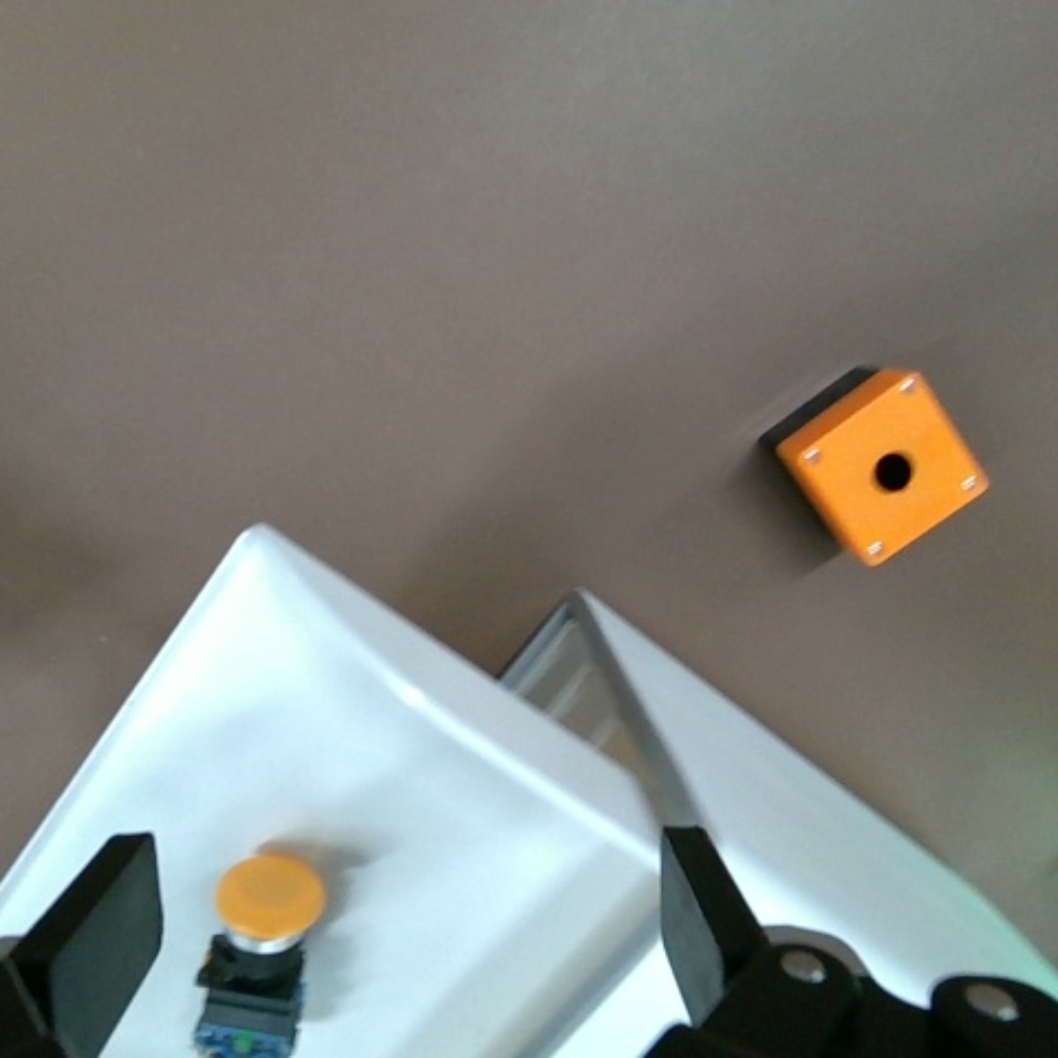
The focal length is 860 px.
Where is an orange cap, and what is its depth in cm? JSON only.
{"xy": [267, 893], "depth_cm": 29.9}
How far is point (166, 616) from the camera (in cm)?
52.8
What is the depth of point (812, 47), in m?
0.446
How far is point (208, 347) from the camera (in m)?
0.486
